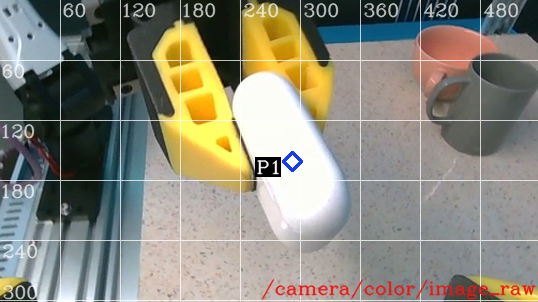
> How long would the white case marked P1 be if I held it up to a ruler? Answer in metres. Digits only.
0.059
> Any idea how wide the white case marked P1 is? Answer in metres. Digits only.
0.024
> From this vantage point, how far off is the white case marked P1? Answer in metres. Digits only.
0.127
